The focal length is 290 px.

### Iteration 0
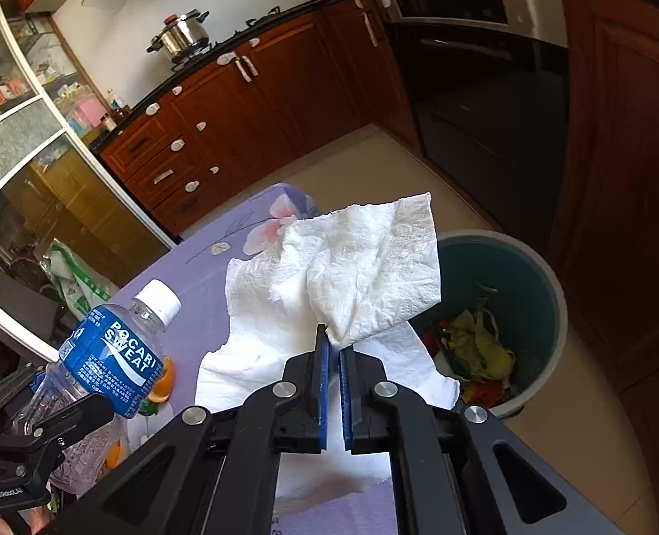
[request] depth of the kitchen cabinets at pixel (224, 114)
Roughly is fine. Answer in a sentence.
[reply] From where the picture was taken, the kitchen cabinets at pixel (224, 114) are about 1115 millimetres away.
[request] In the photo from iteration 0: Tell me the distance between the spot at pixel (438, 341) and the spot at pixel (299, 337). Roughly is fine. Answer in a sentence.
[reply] The vector from the spot at pixel (438, 341) to the spot at pixel (299, 337) has a length of 374 millimetres.

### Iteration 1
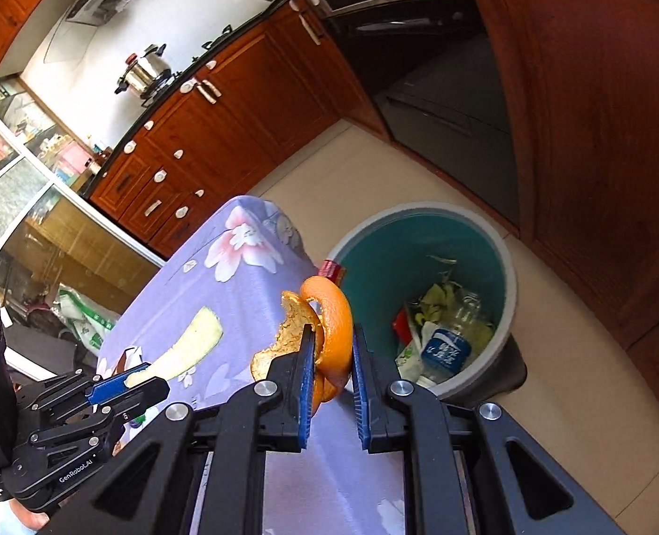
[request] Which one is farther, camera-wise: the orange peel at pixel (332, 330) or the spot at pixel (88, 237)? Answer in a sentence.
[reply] Of the orange peel at pixel (332, 330) and the spot at pixel (88, 237), the one sitting further away is the spot at pixel (88, 237).
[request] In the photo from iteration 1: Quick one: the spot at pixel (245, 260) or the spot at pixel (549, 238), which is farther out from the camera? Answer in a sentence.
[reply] Seen from the camera, of the spot at pixel (549, 238) and the spot at pixel (245, 260) the further one is the spot at pixel (549, 238).
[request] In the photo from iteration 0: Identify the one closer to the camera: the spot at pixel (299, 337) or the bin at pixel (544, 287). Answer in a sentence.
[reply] Between the spot at pixel (299, 337) and the bin at pixel (544, 287), the lens is nearest to the spot at pixel (299, 337).
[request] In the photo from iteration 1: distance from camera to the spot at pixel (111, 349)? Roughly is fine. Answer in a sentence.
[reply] The camera is separated from the spot at pixel (111, 349) by 527 millimetres.
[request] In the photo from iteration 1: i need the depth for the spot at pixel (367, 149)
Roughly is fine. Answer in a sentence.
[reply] From where the picture was taken, the spot at pixel (367, 149) is about 1210 millimetres away.
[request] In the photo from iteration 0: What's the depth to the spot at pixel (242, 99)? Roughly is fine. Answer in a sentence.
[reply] The spot at pixel (242, 99) appears at a camera distance of 1092 millimetres.
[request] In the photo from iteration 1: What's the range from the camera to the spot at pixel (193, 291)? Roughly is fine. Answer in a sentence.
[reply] The range from the camera to the spot at pixel (193, 291) is 420 millimetres.
